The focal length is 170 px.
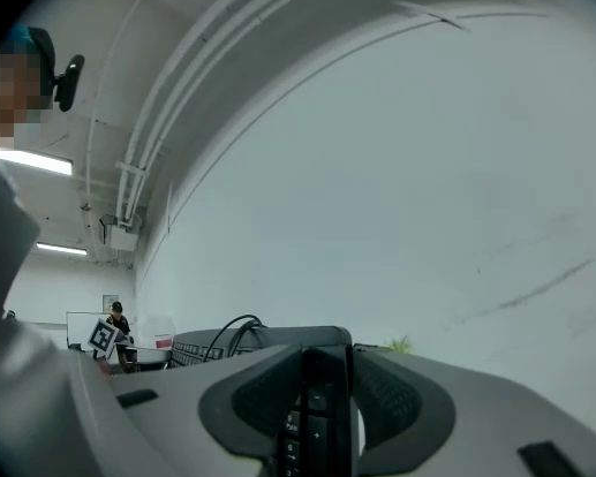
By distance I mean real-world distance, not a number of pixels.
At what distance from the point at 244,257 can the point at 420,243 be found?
66.3 centimetres

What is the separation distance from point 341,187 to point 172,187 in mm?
2583

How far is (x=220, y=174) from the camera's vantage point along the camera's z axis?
114.7cm

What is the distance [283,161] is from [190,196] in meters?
1.179

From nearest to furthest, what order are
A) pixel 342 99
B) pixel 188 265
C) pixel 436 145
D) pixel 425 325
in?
pixel 425 325
pixel 436 145
pixel 342 99
pixel 188 265

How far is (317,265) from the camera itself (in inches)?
20.35

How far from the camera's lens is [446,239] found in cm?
31.4

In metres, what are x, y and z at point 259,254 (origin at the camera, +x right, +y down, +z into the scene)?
(-0.152, 0.060, 0.696)

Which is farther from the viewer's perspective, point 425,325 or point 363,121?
point 363,121

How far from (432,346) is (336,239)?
37.6 cm

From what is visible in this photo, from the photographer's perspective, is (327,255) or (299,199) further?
(299,199)

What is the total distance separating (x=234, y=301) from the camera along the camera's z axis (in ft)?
2.450

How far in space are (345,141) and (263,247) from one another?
1.620ft

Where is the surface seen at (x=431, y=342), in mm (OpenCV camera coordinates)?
(293, 229, 276)

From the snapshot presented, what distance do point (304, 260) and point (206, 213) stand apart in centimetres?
89.8

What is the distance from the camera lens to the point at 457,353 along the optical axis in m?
0.234

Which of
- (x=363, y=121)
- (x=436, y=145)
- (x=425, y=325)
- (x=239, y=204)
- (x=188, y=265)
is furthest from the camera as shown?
(x=188, y=265)

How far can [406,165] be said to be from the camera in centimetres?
41.2

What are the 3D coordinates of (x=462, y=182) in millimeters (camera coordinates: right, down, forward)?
(394, -152, 311)

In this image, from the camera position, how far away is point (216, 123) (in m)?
1.680

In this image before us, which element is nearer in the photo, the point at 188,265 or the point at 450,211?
the point at 450,211

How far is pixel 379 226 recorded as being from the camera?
1.394 ft

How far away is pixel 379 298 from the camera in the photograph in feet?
1.247
